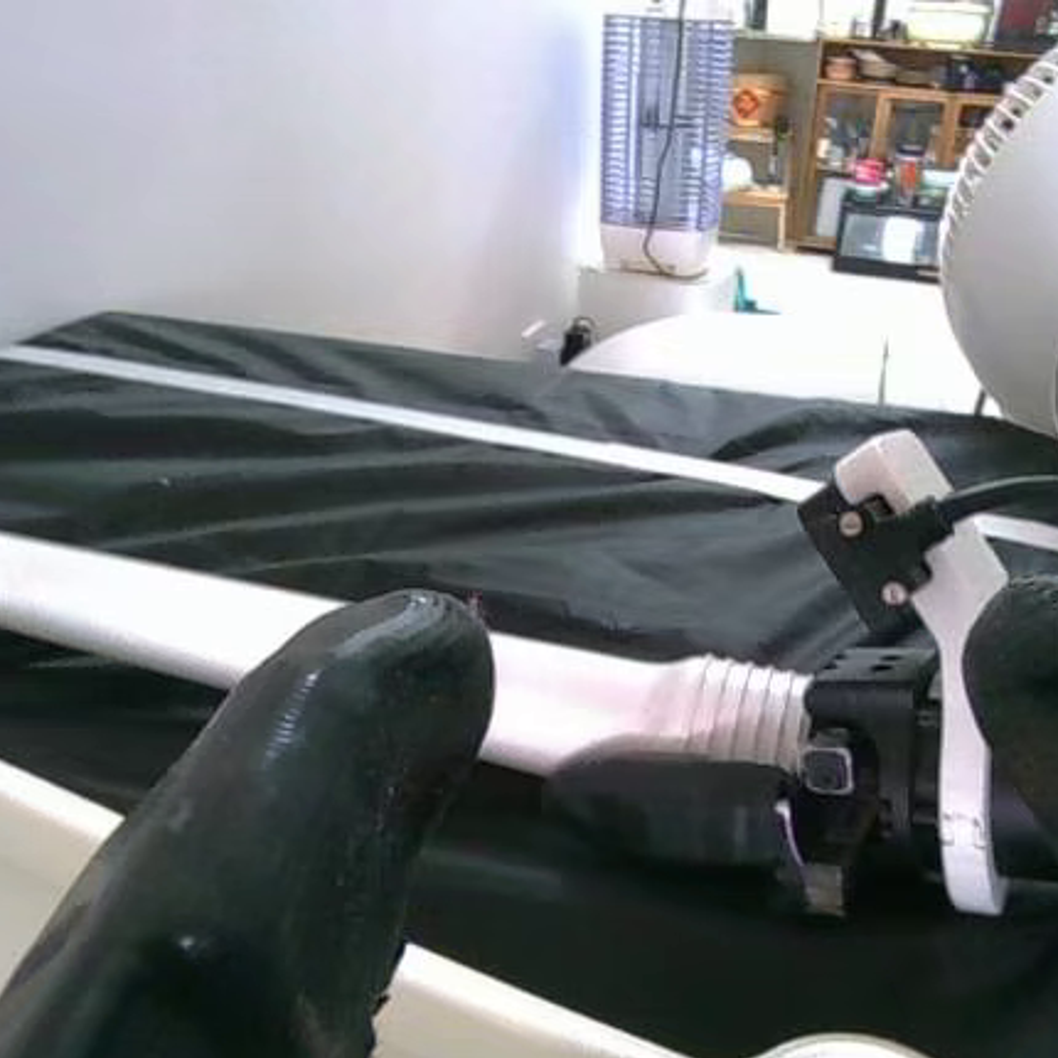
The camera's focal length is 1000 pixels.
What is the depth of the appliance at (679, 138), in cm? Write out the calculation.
Real size ≈ 16.1 cm
Edge pixels: (604, 137), (725, 139)
Size in pixels = √((725 - 604)² + (139 - 137)²) = 121 px
Depth = focal length · real size / size in pixels = 1000 · 16.1 / 121 = 133.1 cm
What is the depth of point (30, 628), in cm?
38.5
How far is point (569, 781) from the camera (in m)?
0.291
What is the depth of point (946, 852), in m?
0.247
